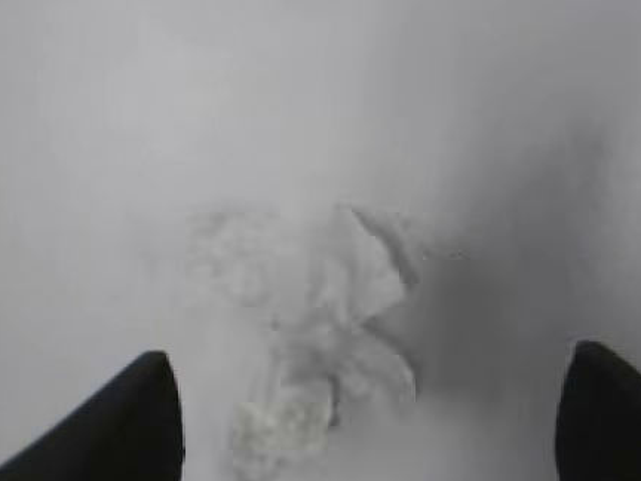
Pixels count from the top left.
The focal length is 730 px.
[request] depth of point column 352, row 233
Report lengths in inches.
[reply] I'd estimate 9.1 in.
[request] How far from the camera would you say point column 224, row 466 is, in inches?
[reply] Estimated at 9.6 in.
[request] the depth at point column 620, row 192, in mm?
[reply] Its depth is about 229 mm.
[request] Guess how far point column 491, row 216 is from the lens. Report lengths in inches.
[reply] Somewhere near 9.1 in.
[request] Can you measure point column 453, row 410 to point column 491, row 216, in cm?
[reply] It comes to 6.7 cm.
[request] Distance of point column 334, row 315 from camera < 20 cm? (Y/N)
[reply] N
